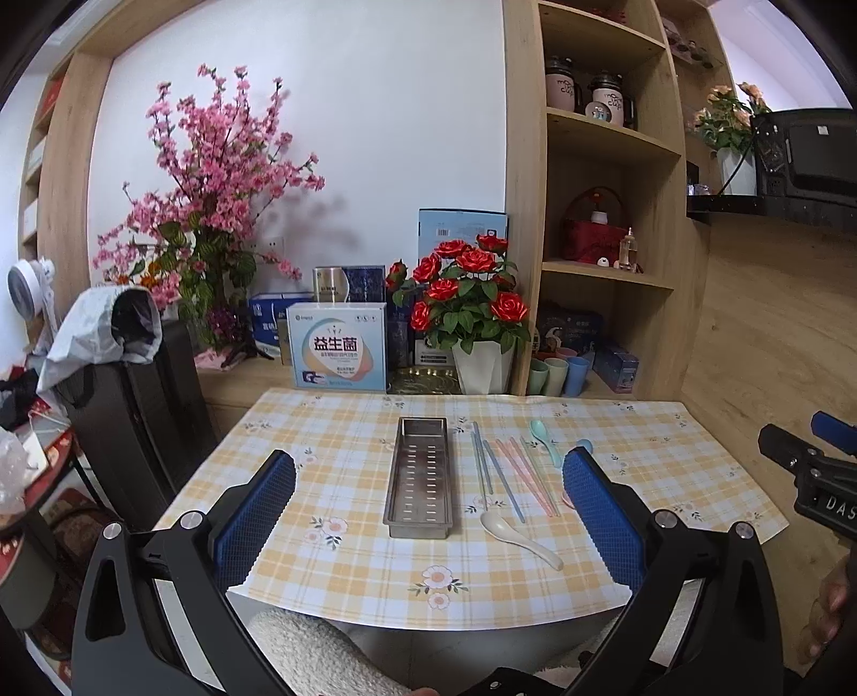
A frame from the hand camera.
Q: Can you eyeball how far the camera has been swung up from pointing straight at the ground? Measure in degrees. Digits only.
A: 70
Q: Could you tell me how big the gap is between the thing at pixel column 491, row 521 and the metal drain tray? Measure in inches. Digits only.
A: 2.0
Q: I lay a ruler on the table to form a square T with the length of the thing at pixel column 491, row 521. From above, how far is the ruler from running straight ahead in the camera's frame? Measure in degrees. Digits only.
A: 52
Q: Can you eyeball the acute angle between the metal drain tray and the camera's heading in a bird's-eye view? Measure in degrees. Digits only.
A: 0
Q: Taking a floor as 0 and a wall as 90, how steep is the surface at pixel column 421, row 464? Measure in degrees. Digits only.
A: 0
